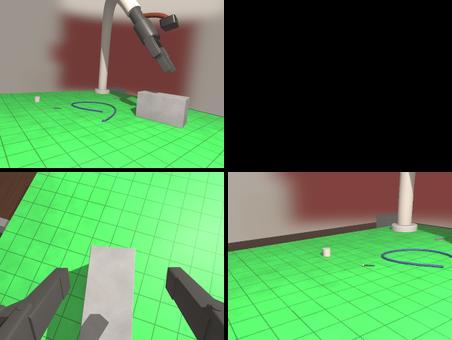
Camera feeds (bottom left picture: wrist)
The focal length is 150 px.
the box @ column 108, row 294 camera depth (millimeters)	186
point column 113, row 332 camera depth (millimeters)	174
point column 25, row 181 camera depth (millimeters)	1403
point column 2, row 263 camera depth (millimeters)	289
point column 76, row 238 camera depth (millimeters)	296
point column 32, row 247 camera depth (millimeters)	295
